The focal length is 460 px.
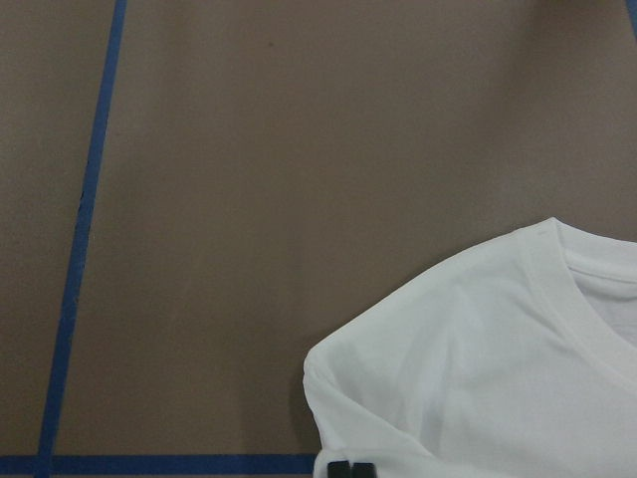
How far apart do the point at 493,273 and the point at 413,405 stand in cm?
9.3

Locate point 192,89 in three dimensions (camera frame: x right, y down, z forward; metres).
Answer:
(-0.092, -0.111, 0.336)

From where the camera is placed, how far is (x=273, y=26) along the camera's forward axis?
1.161 feet

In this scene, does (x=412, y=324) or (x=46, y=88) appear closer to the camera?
(x=412, y=324)

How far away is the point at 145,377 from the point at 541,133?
0.30 m

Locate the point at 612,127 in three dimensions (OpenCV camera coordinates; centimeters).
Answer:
(20.2, -7.8, 31.7)

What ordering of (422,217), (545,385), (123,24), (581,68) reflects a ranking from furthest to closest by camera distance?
1. (123,24)
2. (581,68)
3. (422,217)
4. (545,385)

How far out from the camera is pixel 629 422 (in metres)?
0.25

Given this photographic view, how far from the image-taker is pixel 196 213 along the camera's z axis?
303 mm

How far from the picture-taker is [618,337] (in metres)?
0.27

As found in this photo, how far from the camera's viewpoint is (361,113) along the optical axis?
1.069ft

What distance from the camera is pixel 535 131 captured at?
31.7cm

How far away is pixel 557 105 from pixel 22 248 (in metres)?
0.37

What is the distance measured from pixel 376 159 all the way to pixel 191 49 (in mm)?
166

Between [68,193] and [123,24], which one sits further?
[123,24]

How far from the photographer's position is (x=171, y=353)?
27.3 centimetres

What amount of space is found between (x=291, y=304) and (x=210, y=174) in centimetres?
10.5

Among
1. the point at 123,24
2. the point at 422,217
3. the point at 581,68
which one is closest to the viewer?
the point at 422,217

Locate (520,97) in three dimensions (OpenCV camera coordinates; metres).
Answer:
(0.142, -0.102, 0.327)

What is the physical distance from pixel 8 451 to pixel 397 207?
10.56 inches

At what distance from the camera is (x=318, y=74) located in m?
0.34

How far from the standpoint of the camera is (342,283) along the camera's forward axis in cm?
28.5
